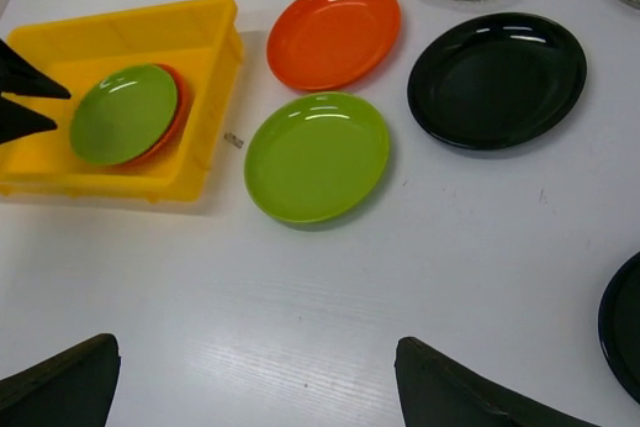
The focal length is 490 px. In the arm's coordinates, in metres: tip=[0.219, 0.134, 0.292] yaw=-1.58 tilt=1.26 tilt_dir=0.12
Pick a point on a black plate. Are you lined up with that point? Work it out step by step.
Black plate: pixel (500, 78)
Where the gripper would land, going straight down: (398, 422)
Gap right in the image ≈ 0.122 m
Gap up in the image ≈ 0.307 m
Image right, in the arm's axes = (cos(yaw), sin(yaw)) = (cos(-1.58), sin(-1.58)) = (-0.009, -1.000)
Image up, in the arm's axes = (-sin(yaw), cos(yaw)) = (1.000, -0.009)
Move = gap right × image right + gap up × image up = 0.122 × (-0.009, -1.000) + 0.307 × (1.000, -0.009) = (0.306, -0.125) m
Goal = tip + move = (0.219, 0.134) + (0.306, -0.125) = (0.525, 0.009) m
Distance to move = √(0.306² + (-0.125)²) = 0.331 m
Lined up (within 0.02 m)? 0.331 ≥ 0.02, so no
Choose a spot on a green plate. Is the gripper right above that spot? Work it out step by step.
Green plate: pixel (318, 154)
Where the gripper would land, going straight down: (398, 422)
Gap right in the image ≈ -0.056 m
Gap up in the image ≈ 0.266 m
Image right, in the arm's axes = (cos(yaw), sin(yaw)) = (cos(-1.58), sin(-1.58)) = (-0.009, -1.000)
Image up, in the arm's axes = (-sin(yaw), cos(yaw)) = (1.000, -0.009)
Move = gap right × image right + gap up × image up = -0.056 × (-0.009, -1.000) + 0.266 × (1.000, -0.009) = (0.267, 0.054) m
Goal = tip + move = (0.219, 0.134) + (0.267, 0.054) = (0.486, 0.188) m
Distance to move = √(0.267² + 0.054²) = 0.272 m
Lined up (within 0.02 m)? 0.272 ≥ 0.02, so no
